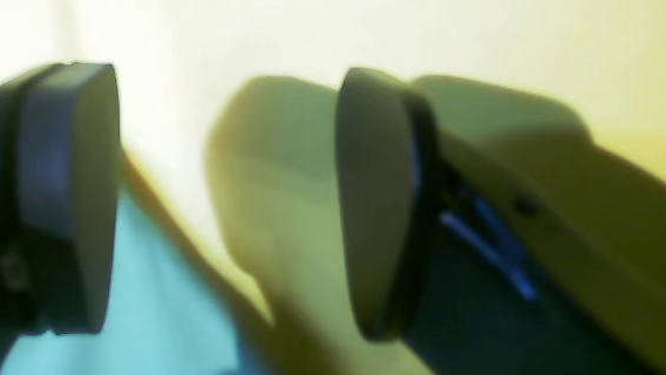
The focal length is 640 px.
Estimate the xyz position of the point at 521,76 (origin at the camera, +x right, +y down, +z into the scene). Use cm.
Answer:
(3.7, -2.3, 13.8)

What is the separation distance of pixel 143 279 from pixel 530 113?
0.319ft

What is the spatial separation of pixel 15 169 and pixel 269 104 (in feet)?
0.269

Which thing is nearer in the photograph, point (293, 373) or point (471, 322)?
point (471, 322)

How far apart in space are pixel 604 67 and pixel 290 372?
90 mm

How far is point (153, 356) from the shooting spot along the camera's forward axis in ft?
0.516

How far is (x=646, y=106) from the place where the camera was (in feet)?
0.432

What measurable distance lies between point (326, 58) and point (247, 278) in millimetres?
55

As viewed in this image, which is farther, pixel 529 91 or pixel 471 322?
pixel 529 91

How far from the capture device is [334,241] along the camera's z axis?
146 millimetres

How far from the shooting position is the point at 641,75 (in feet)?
0.434

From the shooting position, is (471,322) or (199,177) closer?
(471,322)

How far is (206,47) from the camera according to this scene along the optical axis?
6.26 inches

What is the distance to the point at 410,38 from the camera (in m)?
0.145

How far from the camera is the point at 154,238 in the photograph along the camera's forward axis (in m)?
0.159

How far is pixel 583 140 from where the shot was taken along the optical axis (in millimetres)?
134

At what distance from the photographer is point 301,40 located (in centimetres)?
15.2

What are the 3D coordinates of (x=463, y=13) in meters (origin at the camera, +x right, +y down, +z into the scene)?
(0.027, -0.038, 0.142)

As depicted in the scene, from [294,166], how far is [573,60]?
0.201ft

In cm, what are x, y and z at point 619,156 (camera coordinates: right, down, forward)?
(5.3, -0.6, 13.2)

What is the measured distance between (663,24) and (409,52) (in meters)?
0.047
